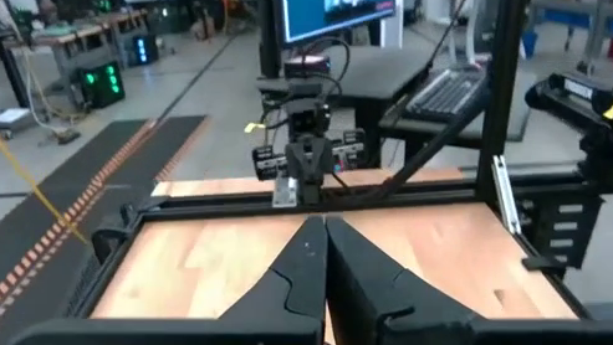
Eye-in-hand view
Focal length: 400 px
**Question:** please estimate depth for pixel 593,263
**Answer:** around 197 cm

**Question:** please estimate depth for pixel 193,6
**Answer:** around 613 cm

**Question:** please estimate depth for pixel 96,264
**Answer:** around 73 cm

**Question:** please estimate depth for pixel 213,292
**Answer:** around 65 cm

**Question:** please estimate depth for pixel 200,123
**Answer:** around 373 cm

**Question:** please estimate depth for pixel 566,158
**Answer:** around 286 cm

**Question:** Estimate the distance that separates pixel 213,292 and pixel 566,158.
**Answer:** around 296 cm

**Question:** I'd like to know the distance between pixel 193,6 and pixel 96,264.
**Answer:** around 622 cm

